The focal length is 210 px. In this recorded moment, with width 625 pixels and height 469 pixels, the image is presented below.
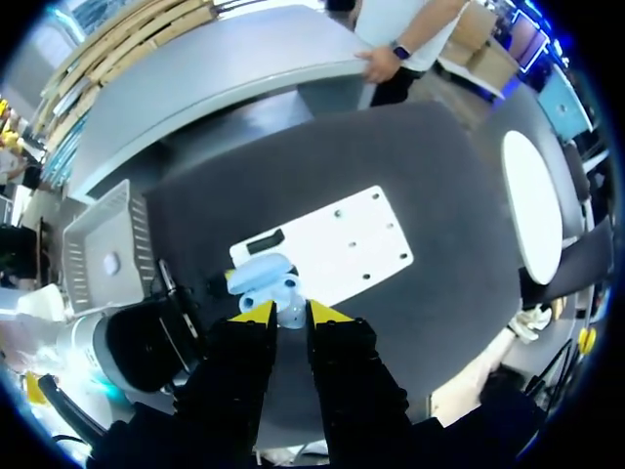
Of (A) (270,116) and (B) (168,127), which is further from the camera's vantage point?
(A) (270,116)

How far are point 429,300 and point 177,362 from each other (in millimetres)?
405

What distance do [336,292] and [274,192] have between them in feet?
0.67

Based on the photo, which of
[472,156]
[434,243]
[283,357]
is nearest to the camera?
[283,357]

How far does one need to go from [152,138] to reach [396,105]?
2.212 ft

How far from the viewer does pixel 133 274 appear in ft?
0.86

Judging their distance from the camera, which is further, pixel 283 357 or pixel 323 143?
pixel 323 143

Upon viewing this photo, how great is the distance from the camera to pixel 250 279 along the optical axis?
132 millimetres

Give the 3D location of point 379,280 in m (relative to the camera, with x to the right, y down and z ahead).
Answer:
(0.135, 0.091, 0.332)

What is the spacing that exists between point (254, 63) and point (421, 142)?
50.1 centimetres

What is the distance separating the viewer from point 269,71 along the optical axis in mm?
436

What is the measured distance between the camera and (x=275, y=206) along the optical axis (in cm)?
36.2

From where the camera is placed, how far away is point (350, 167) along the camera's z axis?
37.6cm

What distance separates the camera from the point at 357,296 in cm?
33.1

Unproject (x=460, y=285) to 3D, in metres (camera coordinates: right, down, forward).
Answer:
(0.334, 0.120, 0.326)

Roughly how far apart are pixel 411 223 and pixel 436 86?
6.049 feet

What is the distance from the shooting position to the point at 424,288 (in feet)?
1.08

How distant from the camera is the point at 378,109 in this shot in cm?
40.8

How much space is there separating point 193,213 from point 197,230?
3.5 cm

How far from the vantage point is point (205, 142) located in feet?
3.81

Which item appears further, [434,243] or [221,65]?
[221,65]

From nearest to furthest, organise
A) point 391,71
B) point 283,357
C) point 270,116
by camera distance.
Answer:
point 283,357, point 391,71, point 270,116

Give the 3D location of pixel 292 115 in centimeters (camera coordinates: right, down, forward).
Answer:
(-5.3, -71.8, 118.1)
